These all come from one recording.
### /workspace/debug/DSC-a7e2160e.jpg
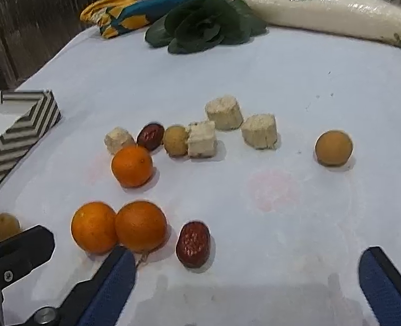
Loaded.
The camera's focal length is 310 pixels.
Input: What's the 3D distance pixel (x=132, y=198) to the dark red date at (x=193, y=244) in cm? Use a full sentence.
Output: As the crow flies, pixel (x=132, y=198) to the dark red date at (x=193, y=244) is 7.4 cm.
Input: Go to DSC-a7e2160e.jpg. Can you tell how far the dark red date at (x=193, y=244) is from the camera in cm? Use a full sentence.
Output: The camera is separated from the dark red date at (x=193, y=244) by 17.2 cm.
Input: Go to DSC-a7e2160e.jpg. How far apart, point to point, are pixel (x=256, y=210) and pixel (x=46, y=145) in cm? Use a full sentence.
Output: A straight line from pixel (x=256, y=210) to pixel (x=46, y=145) would be 23.2 cm long.
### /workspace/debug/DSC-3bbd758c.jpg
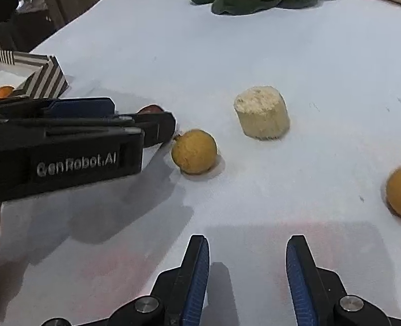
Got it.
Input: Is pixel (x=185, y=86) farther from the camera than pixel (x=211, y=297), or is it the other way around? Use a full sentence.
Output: Between pixel (x=185, y=86) and pixel (x=211, y=297), the greater distance from the camera belongs to pixel (x=185, y=86).
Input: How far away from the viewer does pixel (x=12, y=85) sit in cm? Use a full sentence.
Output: Relative to the camera, pixel (x=12, y=85) sits at a depth of 33.0 cm.
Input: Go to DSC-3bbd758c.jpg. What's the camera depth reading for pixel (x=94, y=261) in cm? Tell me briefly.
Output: Pixel (x=94, y=261) lies at roughly 15.2 cm from the camera.
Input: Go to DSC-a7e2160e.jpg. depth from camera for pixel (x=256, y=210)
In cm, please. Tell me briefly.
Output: The depth of pixel (x=256, y=210) is 20.1 cm.
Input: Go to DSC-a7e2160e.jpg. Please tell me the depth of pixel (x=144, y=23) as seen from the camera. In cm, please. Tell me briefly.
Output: Along the camera's viewing axis, pixel (x=144, y=23) is 55.0 cm out.
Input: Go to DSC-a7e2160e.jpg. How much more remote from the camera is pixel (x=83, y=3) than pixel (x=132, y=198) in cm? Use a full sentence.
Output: The offset in depth of pixel (x=83, y=3) relative to pixel (x=132, y=198) is 55.7 cm.
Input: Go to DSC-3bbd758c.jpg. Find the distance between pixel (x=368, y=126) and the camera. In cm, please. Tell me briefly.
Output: Along the camera's viewing axis, pixel (x=368, y=126) is 16.9 cm out.
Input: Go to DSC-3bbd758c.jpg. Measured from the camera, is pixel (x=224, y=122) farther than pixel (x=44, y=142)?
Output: Yes.
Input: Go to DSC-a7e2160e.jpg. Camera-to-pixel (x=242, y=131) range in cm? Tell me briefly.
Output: The distance between the lens and pixel (x=242, y=131) is 24.9 cm.
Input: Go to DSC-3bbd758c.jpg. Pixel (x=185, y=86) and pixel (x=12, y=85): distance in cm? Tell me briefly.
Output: The distance of pixel (x=185, y=86) from pixel (x=12, y=85) is about 25.1 cm.
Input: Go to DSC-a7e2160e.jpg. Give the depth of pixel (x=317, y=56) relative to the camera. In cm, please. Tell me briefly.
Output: The camera sees pixel (x=317, y=56) at a depth of 36.0 cm.
